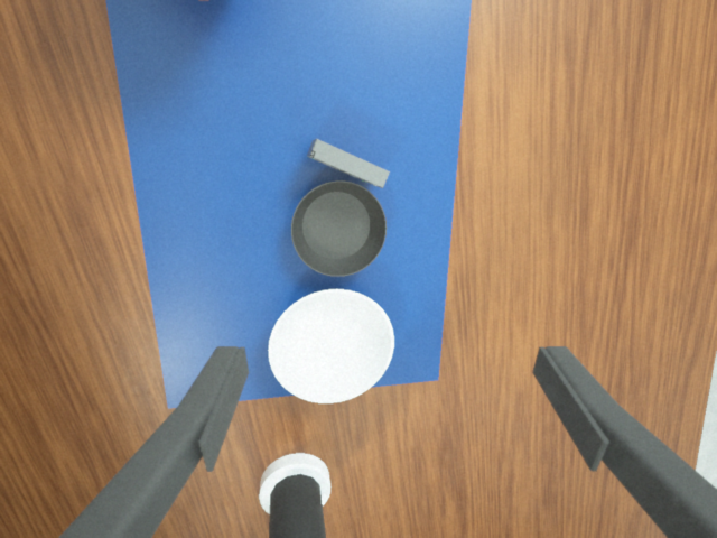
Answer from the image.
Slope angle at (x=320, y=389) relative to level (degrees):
57
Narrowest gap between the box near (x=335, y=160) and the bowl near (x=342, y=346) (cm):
11
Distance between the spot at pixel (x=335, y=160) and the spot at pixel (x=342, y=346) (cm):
22
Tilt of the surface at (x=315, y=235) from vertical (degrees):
90
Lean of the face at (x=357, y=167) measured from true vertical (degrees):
90
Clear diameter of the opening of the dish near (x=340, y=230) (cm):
10
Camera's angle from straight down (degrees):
20
